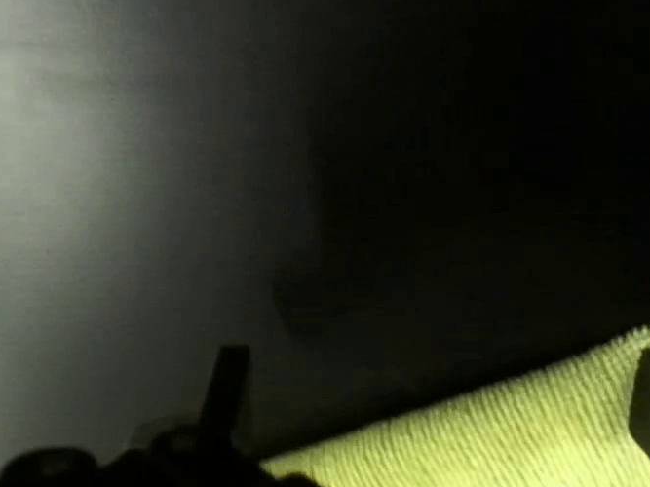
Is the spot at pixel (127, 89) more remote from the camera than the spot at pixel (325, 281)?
No.

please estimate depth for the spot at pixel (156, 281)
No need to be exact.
Around 17 centimeters.

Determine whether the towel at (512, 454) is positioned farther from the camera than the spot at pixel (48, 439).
No.

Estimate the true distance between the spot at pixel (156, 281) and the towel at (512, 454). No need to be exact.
Around 9 centimeters.

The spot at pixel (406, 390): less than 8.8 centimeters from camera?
No.

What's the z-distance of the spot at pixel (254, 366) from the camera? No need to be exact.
Around 18 centimeters.

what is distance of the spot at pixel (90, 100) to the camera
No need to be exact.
Around 14 centimeters.

